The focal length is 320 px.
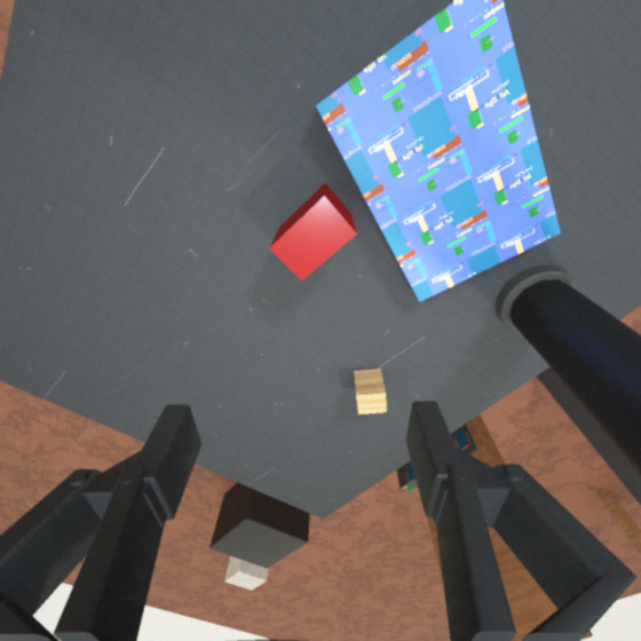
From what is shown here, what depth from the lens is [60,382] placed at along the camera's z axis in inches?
19.82

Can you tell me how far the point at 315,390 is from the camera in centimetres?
50.0

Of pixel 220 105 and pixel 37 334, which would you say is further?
pixel 37 334

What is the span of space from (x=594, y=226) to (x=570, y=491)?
259.8 cm

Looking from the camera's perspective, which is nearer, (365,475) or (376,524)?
(365,475)

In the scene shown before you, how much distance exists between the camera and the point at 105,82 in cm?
30.2

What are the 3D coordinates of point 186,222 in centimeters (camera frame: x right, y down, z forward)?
(-15.3, -11.1, 36.8)

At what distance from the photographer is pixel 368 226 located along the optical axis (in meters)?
0.37

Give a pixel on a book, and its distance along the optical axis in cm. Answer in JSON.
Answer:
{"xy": [446, 148], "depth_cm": 30.0}

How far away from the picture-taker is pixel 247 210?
36.0 centimetres

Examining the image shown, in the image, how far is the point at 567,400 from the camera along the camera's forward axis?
1450 mm

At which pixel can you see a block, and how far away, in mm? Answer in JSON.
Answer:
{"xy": [314, 232], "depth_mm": 299}

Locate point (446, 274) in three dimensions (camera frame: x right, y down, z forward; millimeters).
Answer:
(142, -52, 365)

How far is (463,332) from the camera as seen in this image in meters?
0.44

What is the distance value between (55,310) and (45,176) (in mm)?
176

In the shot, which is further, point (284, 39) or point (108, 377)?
point (108, 377)

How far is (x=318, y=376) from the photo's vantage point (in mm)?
484

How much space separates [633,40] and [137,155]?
464mm

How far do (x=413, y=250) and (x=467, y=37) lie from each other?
17.7 centimetres
